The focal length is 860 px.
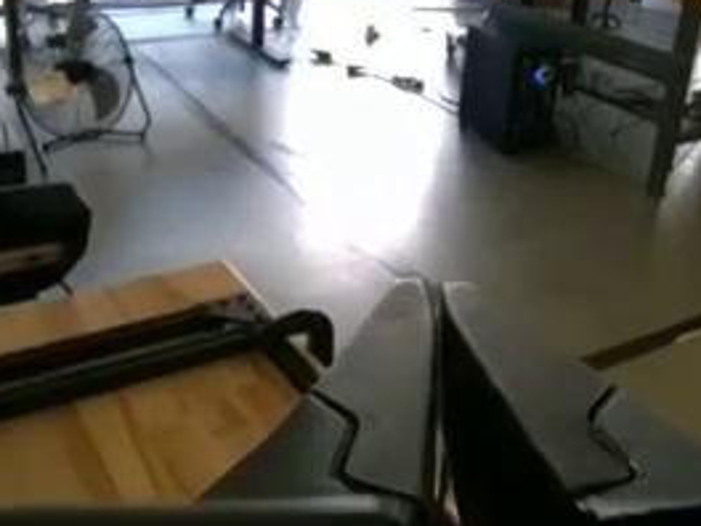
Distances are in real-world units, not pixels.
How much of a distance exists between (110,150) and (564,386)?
11.768 ft

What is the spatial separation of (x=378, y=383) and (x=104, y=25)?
12.618ft

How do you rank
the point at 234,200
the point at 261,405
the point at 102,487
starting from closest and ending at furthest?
the point at 102,487, the point at 261,405, the point at 234,200

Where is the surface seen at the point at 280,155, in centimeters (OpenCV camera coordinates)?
(-28.9, -44.8, 355.5)

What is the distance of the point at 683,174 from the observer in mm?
3602

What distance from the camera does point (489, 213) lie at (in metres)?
3.18

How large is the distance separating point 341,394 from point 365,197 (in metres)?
3.17

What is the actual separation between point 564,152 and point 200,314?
10.180 feet

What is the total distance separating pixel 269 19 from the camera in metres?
5.20

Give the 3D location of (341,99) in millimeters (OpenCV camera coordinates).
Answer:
(-46, -805, 4201)

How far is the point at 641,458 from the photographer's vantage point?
0.216 feet

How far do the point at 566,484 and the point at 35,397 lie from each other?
78.1 centimetres

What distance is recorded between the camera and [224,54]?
4.74m

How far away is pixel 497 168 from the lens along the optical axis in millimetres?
3534

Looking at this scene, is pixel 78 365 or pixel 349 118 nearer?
pixel 78 365

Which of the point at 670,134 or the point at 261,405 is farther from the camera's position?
the point at 670,134

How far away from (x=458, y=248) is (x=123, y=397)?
221.3 cm

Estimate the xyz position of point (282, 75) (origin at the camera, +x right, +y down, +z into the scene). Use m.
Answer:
(-0.353, -0.979, 4.453)

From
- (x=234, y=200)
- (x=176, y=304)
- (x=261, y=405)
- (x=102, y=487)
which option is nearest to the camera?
(x=102, y=487)

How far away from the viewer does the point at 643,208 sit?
3264 mm

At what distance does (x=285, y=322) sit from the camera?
874mm

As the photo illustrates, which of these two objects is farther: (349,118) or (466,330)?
(349,118)

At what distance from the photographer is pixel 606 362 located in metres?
2.38
